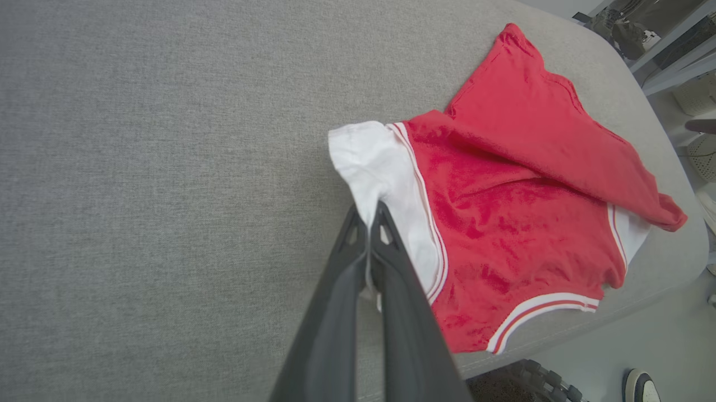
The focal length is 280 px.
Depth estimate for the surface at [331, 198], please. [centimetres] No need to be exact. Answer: 21 cm
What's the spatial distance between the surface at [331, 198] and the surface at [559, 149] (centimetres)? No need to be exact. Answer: 26 cm
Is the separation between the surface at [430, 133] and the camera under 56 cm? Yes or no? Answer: yes
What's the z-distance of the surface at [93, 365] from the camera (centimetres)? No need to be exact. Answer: 14 cm
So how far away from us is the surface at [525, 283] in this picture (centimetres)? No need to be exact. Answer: 25 cm
